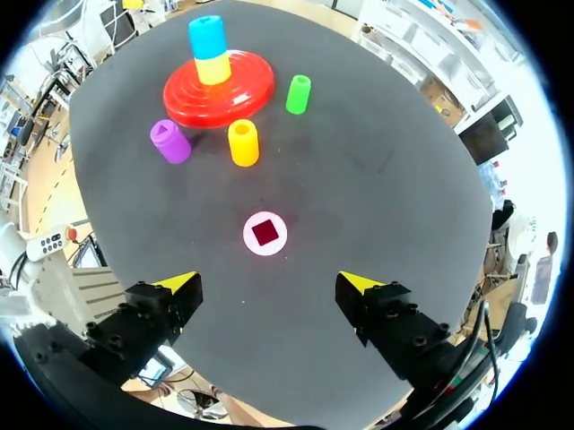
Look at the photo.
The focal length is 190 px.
The actual distance between the orange cylinder @ (243, 142) and the pink cylinder @ (266, 233) is close to 9 cm.
The actual distance between the spot at (331, 73) and the spot at (222, 146) is close to 23 cm.
The actual distance between the spot at (374, 239) and the spot at (401, 219) is close to 5 cm.
